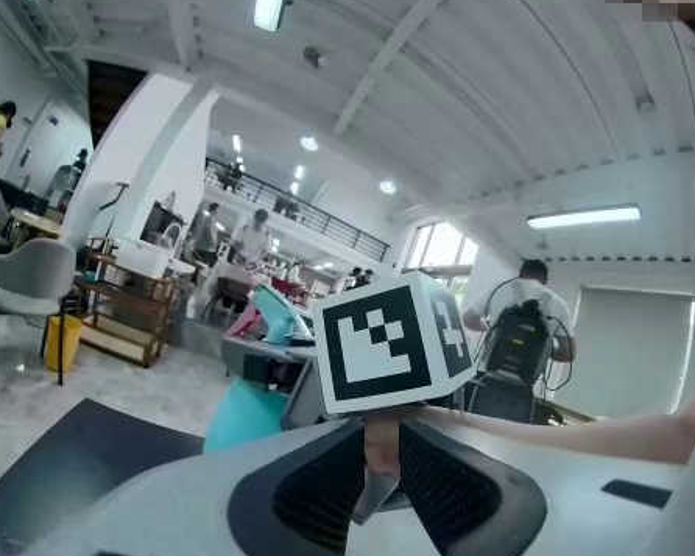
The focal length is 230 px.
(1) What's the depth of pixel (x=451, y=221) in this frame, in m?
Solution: 3.16 metres
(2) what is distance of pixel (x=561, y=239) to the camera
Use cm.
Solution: 255 centimetres
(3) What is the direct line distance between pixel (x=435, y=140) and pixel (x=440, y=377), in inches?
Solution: 108 inches
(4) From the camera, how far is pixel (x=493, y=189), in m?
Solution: 2.48 metres
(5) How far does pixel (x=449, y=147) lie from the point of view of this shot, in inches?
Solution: 87 inches
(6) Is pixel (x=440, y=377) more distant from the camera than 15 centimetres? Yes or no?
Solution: no
